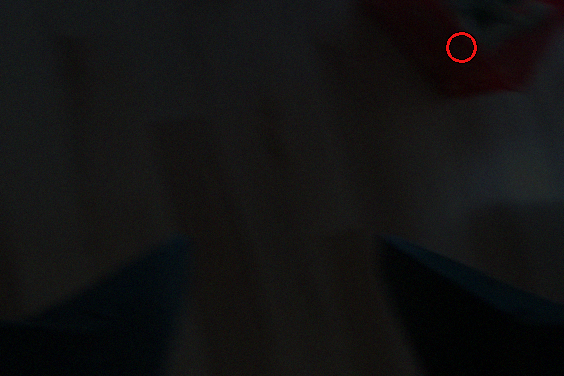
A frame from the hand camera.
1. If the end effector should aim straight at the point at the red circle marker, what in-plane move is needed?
140 millimetres to the right and 67 millimetres up to line up with the point at the red circle marker.
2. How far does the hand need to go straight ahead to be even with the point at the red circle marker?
Close to 173 millimetres.
